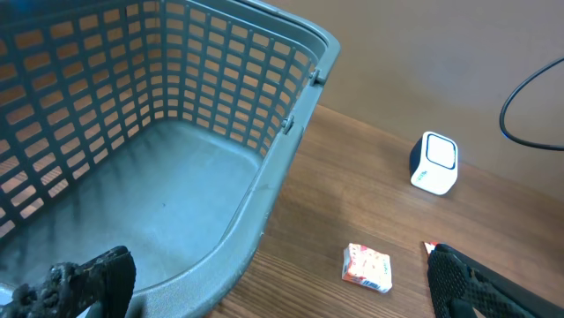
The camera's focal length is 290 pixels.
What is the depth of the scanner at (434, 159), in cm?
68.0
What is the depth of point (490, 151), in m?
0.760
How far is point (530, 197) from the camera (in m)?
0.756
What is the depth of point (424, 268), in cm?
49.6
